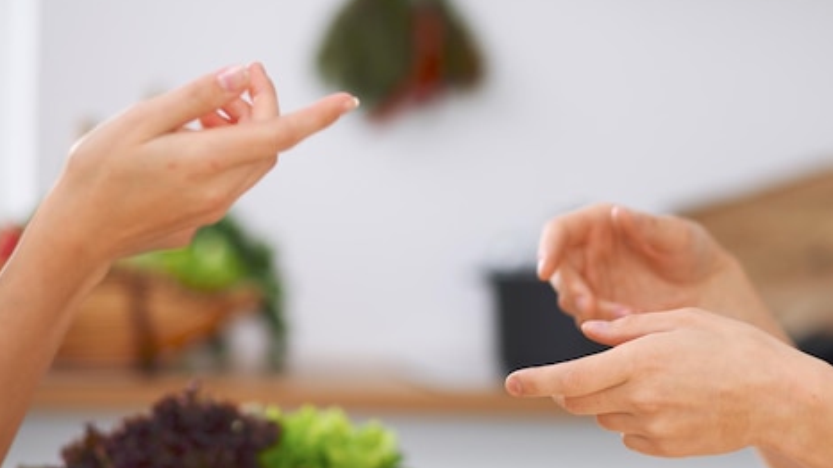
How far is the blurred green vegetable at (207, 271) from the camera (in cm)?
334.8
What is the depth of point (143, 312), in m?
3.090
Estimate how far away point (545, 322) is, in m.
3.221
